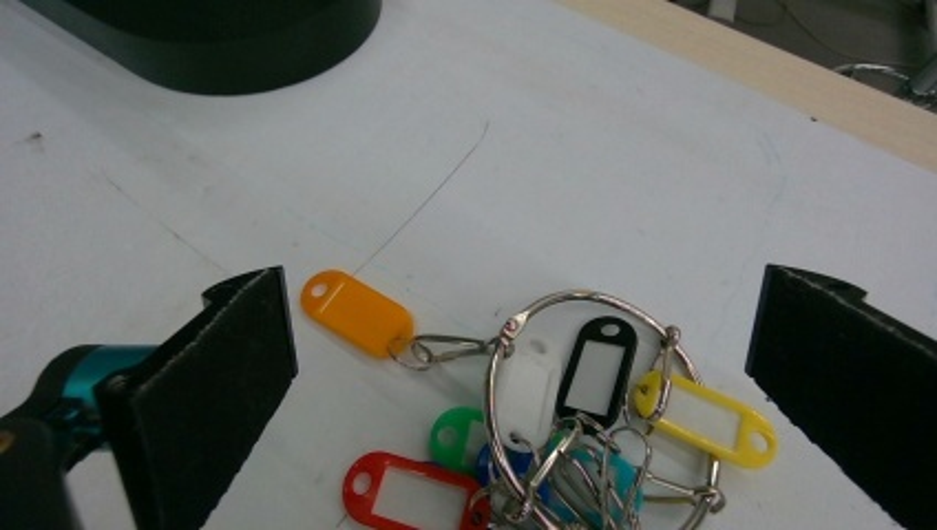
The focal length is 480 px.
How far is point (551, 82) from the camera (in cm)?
25.5
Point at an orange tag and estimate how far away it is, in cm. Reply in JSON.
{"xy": [343, 303], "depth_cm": 18.4}
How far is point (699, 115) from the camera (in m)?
0.247
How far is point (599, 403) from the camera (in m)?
0.165
